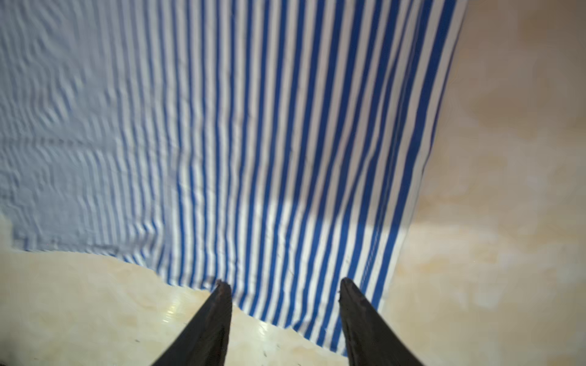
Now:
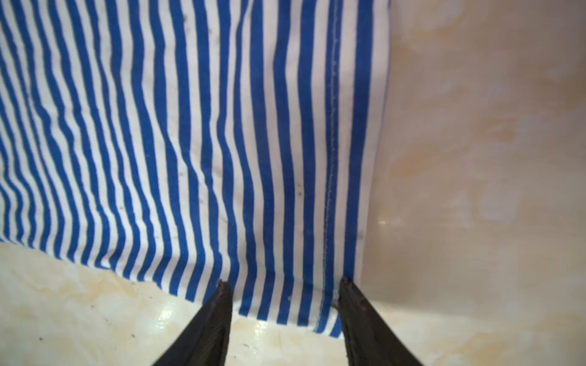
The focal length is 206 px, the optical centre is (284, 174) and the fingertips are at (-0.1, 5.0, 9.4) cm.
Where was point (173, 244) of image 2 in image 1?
[250, 284]
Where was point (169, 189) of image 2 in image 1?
[257, 246]
